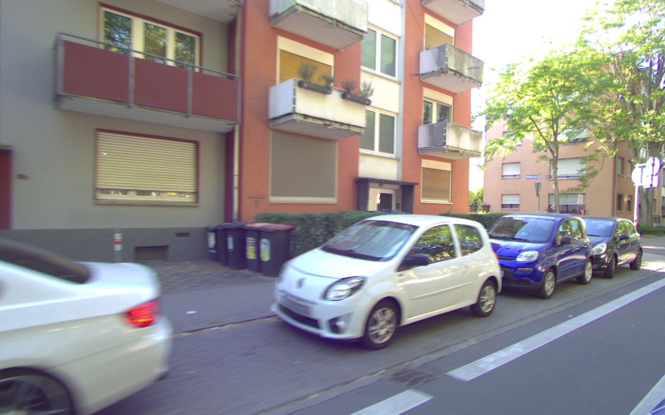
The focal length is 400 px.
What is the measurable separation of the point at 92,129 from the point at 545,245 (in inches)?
378

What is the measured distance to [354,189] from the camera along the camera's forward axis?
13362mm

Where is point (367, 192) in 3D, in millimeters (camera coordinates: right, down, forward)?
(1229, -507, 14076)

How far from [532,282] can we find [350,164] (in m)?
7.26

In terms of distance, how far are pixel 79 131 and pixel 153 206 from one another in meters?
2.16

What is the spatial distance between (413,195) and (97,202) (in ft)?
34.1

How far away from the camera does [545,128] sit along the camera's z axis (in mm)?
30977

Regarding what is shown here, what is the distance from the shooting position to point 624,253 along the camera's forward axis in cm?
1024

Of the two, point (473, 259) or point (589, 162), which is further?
point (589, 162)

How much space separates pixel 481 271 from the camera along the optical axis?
5.93m

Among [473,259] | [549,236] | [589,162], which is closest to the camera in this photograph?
[473,259]

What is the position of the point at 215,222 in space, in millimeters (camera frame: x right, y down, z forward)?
(-3085, 377, 10664)

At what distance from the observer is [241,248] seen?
30.7 ft

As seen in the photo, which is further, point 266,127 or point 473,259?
point 266,127

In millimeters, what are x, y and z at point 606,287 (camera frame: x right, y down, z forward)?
(5792, 1640, 8487)

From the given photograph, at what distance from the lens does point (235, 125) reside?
10.5 m

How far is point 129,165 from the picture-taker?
9.51 metres

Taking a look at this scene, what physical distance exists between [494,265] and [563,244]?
268cm

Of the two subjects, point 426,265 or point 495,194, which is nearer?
point 426,265

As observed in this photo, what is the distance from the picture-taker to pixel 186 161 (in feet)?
34.1

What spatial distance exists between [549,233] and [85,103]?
9.65 metres

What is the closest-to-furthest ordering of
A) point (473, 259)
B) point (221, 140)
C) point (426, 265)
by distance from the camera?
1. point (426, 265)
2. point (473, 259)
3. point (221, 140)

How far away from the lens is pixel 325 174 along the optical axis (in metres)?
12.7
